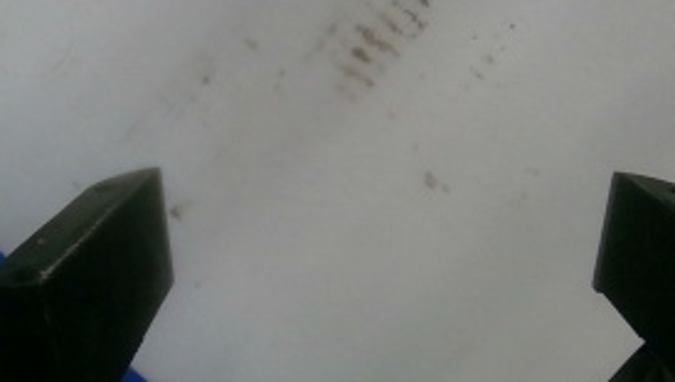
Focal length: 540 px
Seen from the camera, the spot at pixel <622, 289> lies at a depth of 94 millimeters.
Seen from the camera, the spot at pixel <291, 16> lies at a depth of 291 millimeters.
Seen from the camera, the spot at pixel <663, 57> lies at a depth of 302 millimeters.
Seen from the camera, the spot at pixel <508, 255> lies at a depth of 310 millimeters.
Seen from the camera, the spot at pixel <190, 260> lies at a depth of 303 millimeters.
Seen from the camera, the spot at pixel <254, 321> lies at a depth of 308 millimeters.
